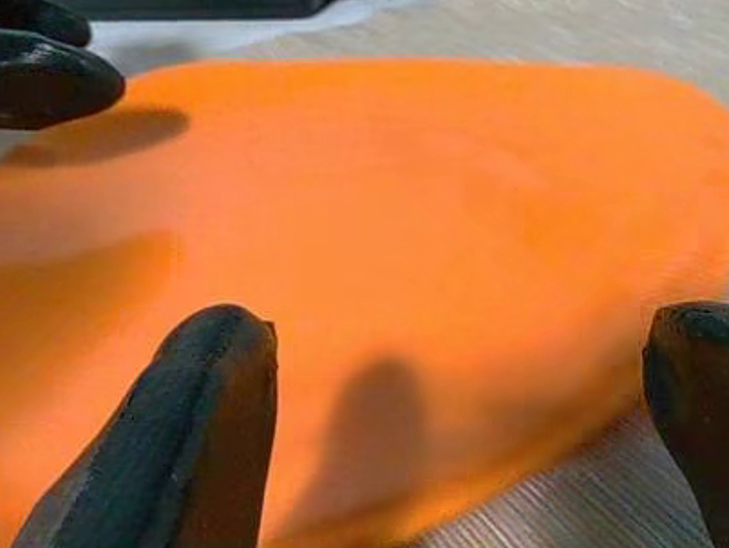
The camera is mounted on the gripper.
1. Let me know the depth of the surface at 641,201. Roughly is fine. Say it as you would aloud.
eighteen centimetres
2. From the camera's point of view, is the surface at 476,322 or the surface at 147,474 farther away?
the surface at 476,322
3. Seen from the camera, which is farther off, the surface at 257,28 or the surface at 114,519?
the surface at 257,28
4. How far off is the surface at 494,268 from whoever took this picture? Roughly is fine. Say it as you would aloud.
eighteen centimetres
5. I'm checking: the surface at 520,246 further than 40 centimetres from the camera? True or false?
false
